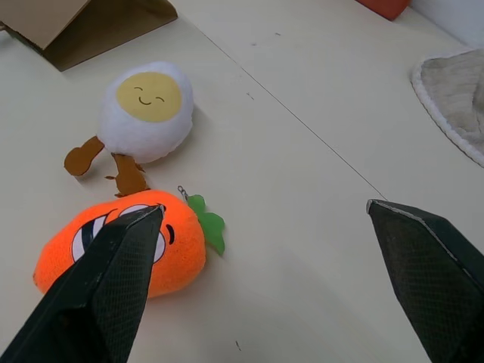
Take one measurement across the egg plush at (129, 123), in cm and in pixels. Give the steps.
Physical span ~ 6.0 cm
Edge pixels: (102, 107), (173, 149)
Span in the image = sqrt((173 - 102)**2 + (149 - 107)**2) = 82 px
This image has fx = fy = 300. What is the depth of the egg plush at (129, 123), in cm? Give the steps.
Distance from the camera = focal length * physical span / span in the image = 300 * 6.0 / 82 = 22.0 cm
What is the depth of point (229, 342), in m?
0.19
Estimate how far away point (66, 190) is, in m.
0.22
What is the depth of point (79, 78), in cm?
27.9
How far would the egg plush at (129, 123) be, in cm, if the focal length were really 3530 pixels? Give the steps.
Distance from the camera = focal length * physical span / span in the image = 3530 * 6.0 / 82 = 258.3 cm
